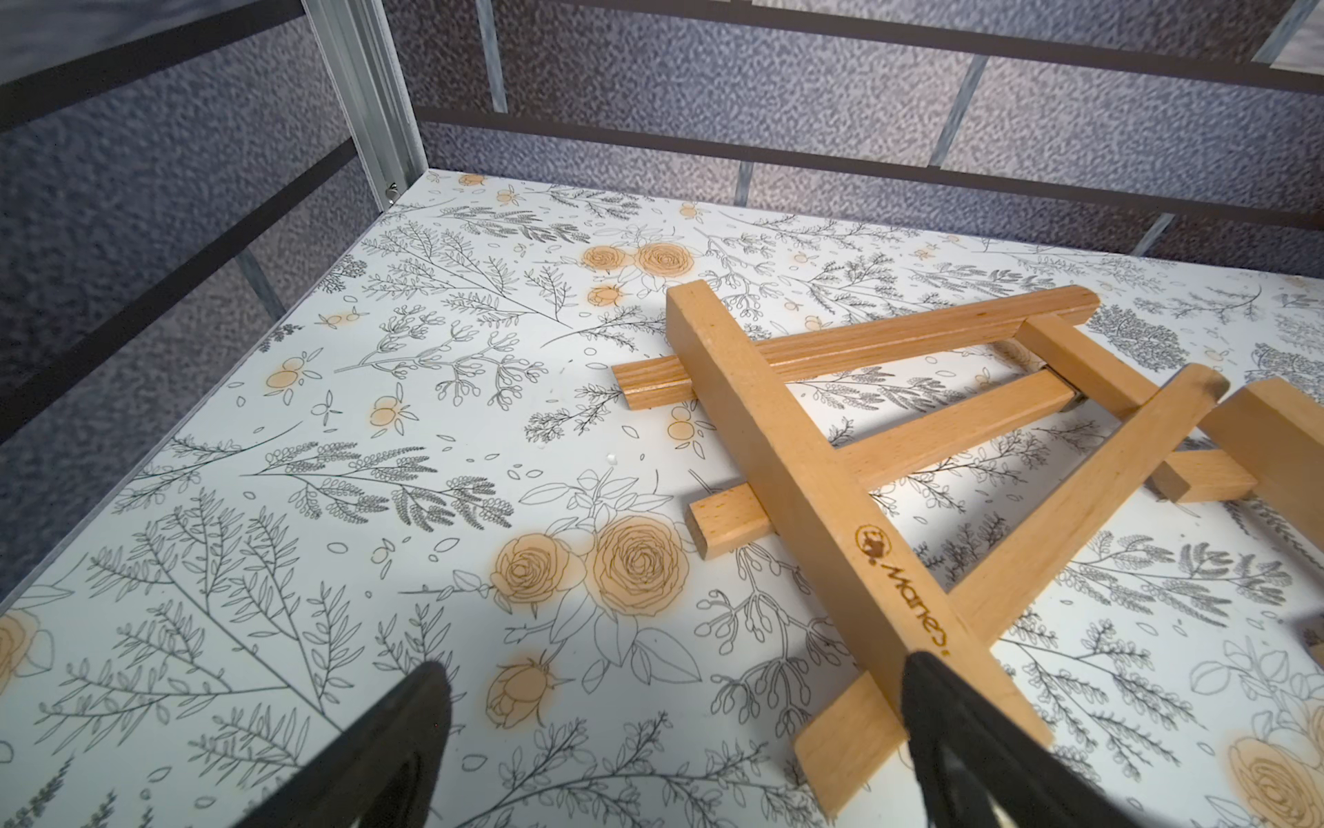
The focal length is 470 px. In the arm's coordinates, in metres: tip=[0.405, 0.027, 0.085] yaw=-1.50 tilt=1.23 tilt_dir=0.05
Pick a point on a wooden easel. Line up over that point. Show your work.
Wooden easel: at (802, 495)
Where the gripper would land: (652, 747)
Error right in the picture ≈ 0.046 m
Error up in the picture ≈ 0.059 m
Picture right, in the arm's axes = (cos(yaw), sin(yaw)) = (cos(-1.50), sin(-1.50)) = (0.071, -0.997)
Picture up, in the arm's axes = (-sin(yaw), cos(yaw)) = (0.997, 0.071)
Move = error right × picture right + error up × picture up = 0.046 × (0.071, -0.997) + 0.059 × (0.997, 0.071) = (0.062, -0.042) m
Goal = tip + move = (0.405, 0.027) + (0.062, -0.042) = (0.467, -0.015) m
Distance to move = √(0.062² + (-0.042)²) = 0.075 m
Lined up before the move (within 0.02 m)? 0.075 ≥ 0.02, so no
